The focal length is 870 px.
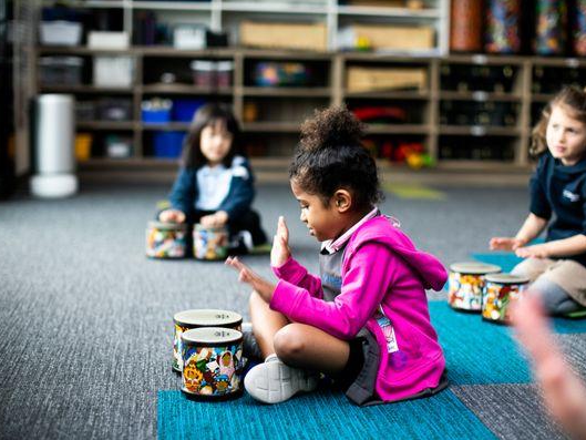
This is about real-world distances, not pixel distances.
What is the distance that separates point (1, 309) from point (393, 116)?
4.37 m

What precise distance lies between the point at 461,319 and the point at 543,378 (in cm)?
192

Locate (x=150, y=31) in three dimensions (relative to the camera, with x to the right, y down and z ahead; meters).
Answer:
(-1.02, -1.34, 6.19)

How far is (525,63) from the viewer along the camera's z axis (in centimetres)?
640

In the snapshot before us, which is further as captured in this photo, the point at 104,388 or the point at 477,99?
the point at 477,99

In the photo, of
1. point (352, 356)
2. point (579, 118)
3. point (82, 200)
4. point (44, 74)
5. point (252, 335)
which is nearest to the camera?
point (352, 356)

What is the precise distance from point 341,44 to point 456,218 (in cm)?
237

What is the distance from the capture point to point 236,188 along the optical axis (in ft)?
11.4

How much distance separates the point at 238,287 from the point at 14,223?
5.76 ft

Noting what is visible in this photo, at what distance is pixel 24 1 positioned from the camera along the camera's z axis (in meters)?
5.61

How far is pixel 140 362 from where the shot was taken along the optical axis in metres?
2.06

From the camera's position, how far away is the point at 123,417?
170 cm

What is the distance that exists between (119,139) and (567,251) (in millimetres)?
4318

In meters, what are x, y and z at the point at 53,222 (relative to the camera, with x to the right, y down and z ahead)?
(-1.18, 0.01, 4.28)

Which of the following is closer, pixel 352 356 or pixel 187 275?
pixel 352 356

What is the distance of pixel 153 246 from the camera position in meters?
3.40

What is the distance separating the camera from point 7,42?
190 inches

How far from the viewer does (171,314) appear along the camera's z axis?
2539mm

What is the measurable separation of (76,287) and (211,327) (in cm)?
112

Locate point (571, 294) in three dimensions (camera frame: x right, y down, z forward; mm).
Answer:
(828, 221, 2568)

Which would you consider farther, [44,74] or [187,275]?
[44,74]

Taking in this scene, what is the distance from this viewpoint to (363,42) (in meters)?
6.31

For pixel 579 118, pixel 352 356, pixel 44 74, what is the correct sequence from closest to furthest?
pixel 352 356 → pixel 579 118 → pixel 44 74
